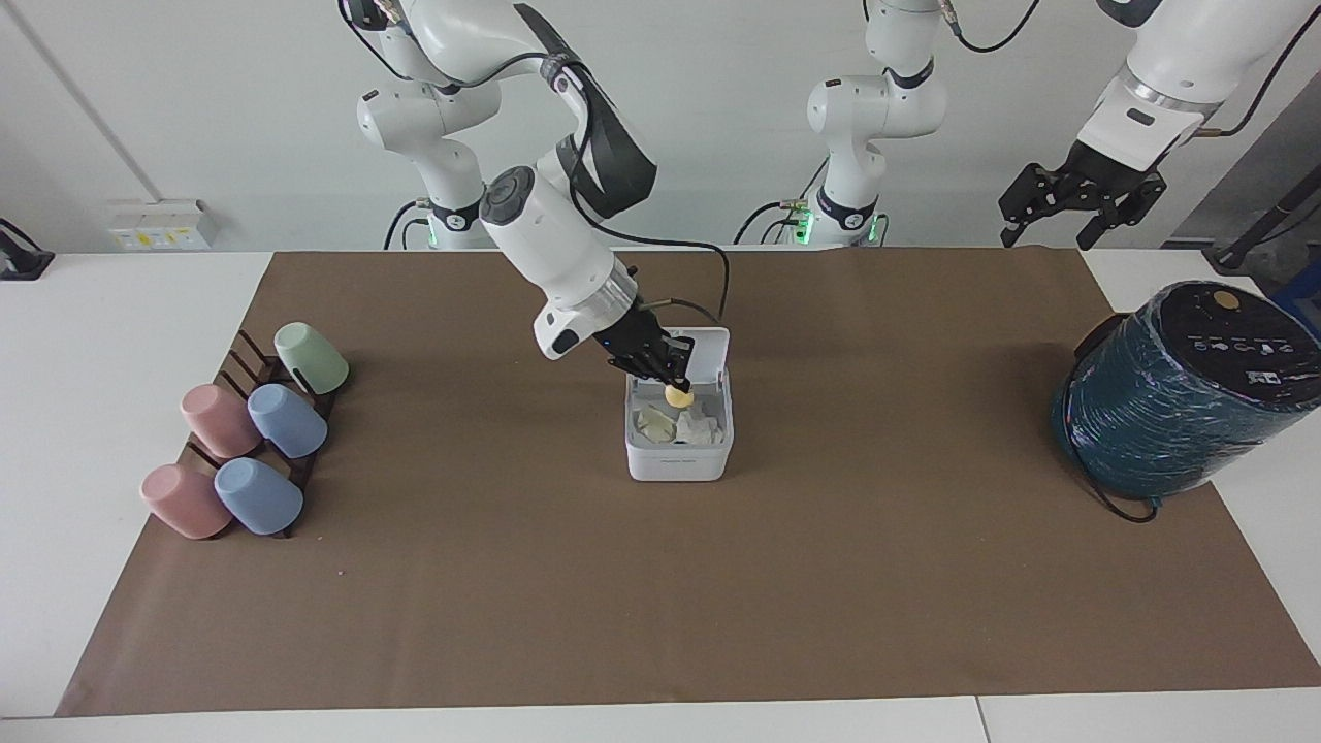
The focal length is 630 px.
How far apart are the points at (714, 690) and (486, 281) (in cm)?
80.0
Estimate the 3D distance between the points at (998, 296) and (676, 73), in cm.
95.7
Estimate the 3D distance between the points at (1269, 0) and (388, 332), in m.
1.145
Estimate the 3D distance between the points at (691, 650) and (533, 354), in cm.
54.6
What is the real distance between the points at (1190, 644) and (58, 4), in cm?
243.6
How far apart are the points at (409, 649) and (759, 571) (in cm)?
47.0
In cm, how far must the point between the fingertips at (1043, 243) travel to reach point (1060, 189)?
9.8
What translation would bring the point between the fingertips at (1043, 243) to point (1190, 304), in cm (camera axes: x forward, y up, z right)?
10.6, -6.1, 25.9
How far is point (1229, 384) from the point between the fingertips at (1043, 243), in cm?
29.6
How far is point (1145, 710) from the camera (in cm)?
79.2
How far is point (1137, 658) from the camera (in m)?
0.826
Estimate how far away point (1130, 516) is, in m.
0.941
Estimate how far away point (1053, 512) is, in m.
0.940
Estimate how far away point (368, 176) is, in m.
1.817
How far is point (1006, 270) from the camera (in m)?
1.224
